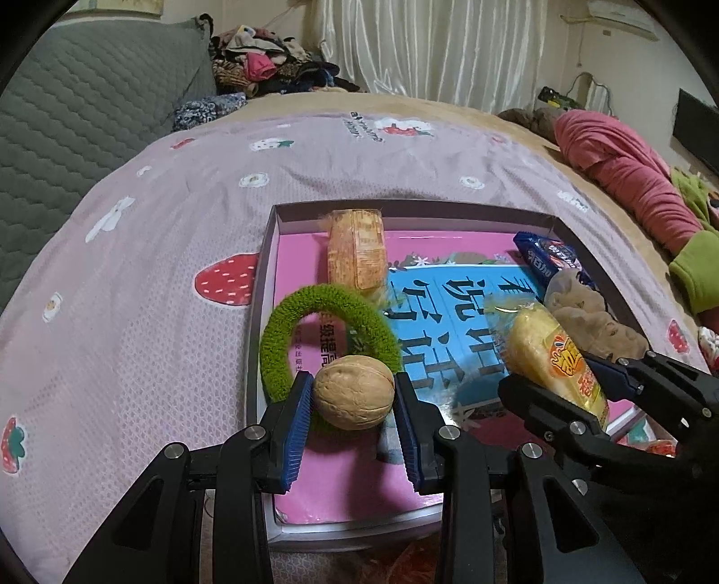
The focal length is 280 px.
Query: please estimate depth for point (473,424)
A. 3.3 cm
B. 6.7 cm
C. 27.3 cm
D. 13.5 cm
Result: D.
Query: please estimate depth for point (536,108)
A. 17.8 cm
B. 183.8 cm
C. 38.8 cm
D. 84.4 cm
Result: B.
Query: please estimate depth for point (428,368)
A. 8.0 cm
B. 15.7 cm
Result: B.
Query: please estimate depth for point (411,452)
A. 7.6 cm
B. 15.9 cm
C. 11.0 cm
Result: A.
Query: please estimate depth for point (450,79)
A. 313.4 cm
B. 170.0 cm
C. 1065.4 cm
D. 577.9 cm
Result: B.
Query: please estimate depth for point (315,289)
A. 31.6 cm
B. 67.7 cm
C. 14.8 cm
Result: C.
